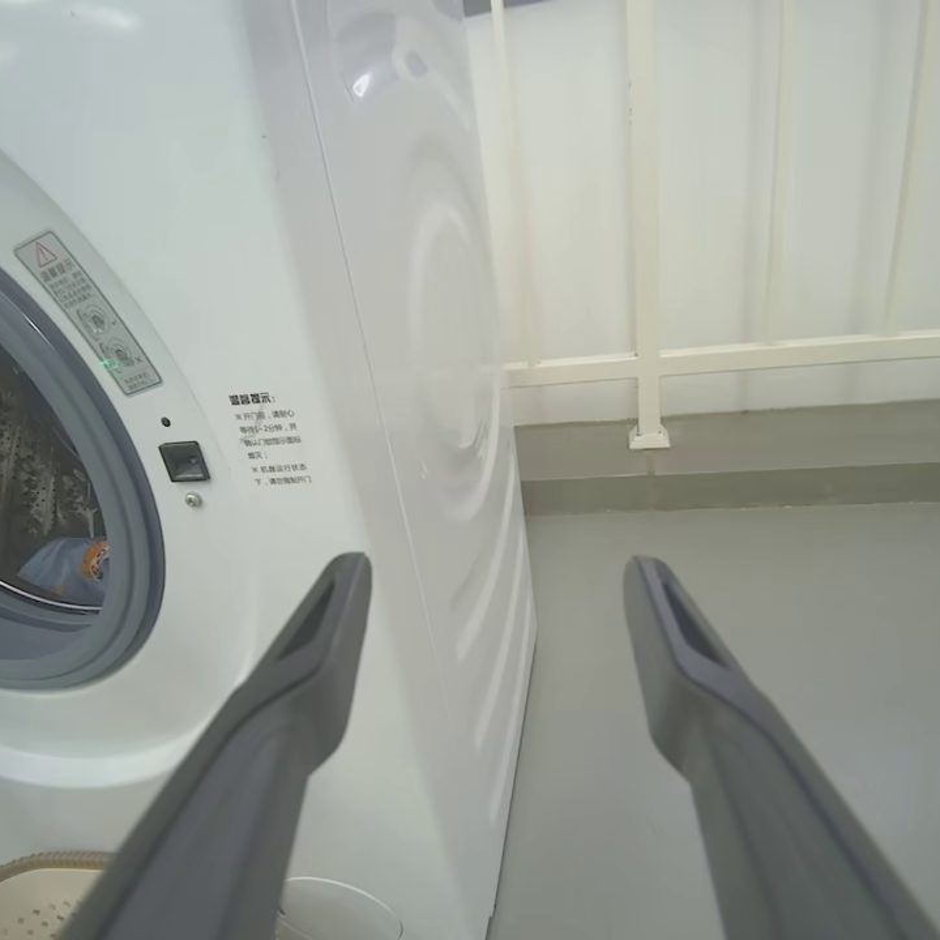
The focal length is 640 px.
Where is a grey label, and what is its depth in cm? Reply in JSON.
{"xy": [46, 256], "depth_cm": 28.9}
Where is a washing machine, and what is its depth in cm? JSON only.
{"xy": [76, 374], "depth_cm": 31.6}
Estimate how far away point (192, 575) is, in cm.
36.4
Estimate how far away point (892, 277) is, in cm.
96.7
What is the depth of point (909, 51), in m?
0.839
